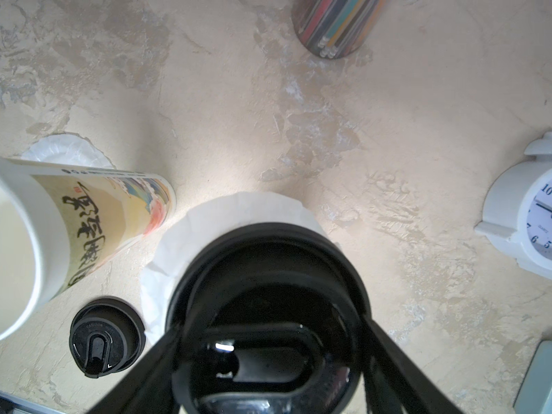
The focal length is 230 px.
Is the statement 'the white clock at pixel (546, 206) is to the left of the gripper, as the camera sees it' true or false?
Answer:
False
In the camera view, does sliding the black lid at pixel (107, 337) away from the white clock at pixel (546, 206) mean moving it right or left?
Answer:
Left
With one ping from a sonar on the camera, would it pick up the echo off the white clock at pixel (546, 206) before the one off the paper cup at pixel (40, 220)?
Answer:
No
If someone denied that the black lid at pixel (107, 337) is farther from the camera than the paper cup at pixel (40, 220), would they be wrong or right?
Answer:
Wrong
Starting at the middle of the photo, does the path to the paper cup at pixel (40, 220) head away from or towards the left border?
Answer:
Towards
